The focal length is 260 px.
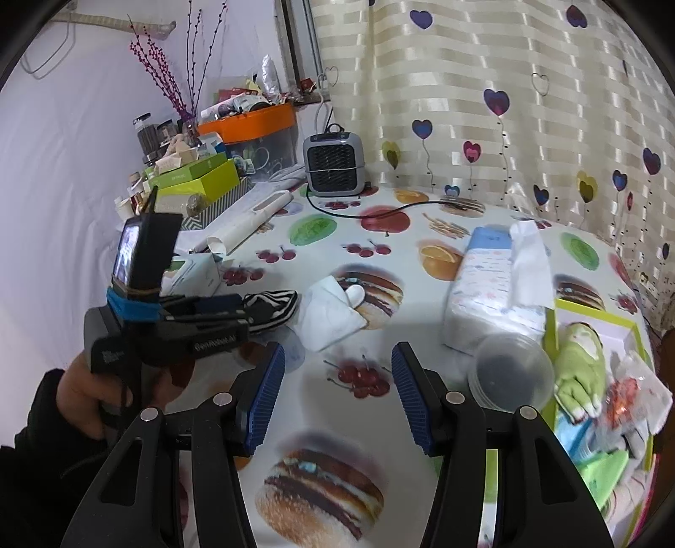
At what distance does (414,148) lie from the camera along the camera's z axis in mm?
519

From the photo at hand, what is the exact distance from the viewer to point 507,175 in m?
0.482

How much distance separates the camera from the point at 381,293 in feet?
0.985

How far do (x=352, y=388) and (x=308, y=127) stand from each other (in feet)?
2.438

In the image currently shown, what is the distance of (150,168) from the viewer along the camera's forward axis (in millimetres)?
659

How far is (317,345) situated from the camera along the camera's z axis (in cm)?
24.0

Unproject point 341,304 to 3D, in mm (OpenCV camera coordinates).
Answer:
(5, 21, 246)

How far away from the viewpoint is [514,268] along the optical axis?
19.3cm

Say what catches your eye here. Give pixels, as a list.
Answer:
- green-rimmed box (595, 314)

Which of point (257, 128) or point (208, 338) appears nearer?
point (208, 338)

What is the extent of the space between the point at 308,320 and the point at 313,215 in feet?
0.928

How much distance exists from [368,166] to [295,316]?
0.467 metres

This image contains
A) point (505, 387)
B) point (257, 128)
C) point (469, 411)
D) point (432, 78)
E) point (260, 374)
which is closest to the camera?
point (469, 411)

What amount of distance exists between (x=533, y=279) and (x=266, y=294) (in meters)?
0.267

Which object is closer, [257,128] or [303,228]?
[303,228]

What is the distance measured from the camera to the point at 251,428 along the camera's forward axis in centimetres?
6.4

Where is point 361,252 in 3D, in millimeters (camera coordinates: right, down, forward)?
(37, -43, 365)

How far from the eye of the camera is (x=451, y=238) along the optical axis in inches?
14.37
